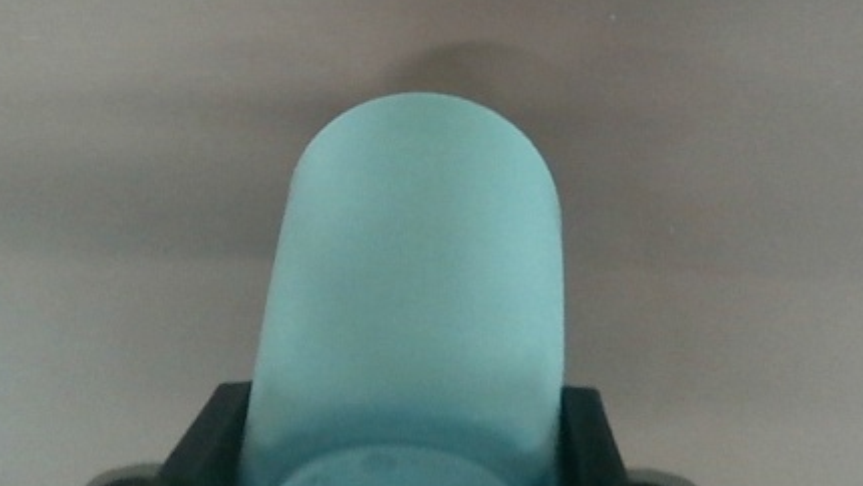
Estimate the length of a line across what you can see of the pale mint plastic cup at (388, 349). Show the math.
Actual size ≈ 5.5 cm
Opposite edges: (259, 345), (562, 355)
Size in the image = √((562 − 259)² + (355 − 345)²) = 303 px
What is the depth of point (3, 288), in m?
0.28
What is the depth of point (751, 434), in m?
0.30
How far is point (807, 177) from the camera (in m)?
0.24
